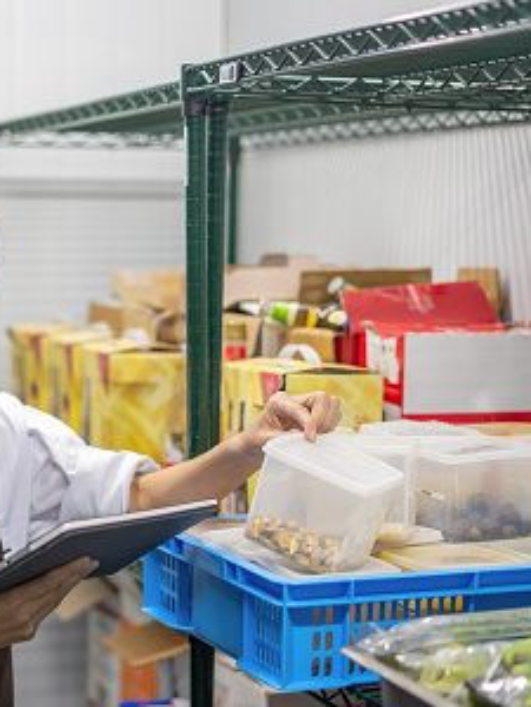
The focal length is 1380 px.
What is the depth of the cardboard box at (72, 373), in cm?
349.3
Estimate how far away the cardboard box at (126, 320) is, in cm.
374.1
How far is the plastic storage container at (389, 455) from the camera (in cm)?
202.3
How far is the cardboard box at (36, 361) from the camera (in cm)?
394.9
